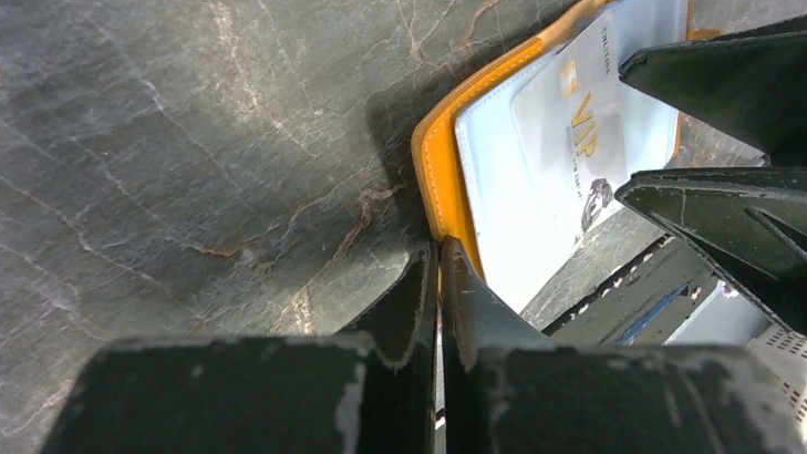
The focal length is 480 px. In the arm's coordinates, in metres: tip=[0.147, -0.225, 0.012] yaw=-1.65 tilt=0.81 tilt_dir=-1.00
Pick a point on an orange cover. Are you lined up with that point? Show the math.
Orange cover: at (436, 161)
Spot straight below the gripper: (424, 239)
Error right in the image ≈ -0.003 m
Error up in the image ≈ 0.031 m
Image right, in the arm's axes = (cos(yaw), sin(yaw)) = (cos(-1.65), sin(-1.65)) = (-0.079, -0.997)
Image up, in the arm's axes = (-sin(yaw), cos(yaw)) = (0.997, -0.079)
Move = error right × image right + error up × image up = -0.003 × (-0.079, -0.997) + 0.031 × (0.997, -0.079) = (0.031, 0.001) m
Goal = tip + move = (0.147, -0.225) + (0.031, 0.001) = (0.178, -0.224) m
Length of the move = √(0.031² + 0.001²) = 0.031 m
Lined up (within 0.02 m)? 0.031 ≥ 0.02, so no
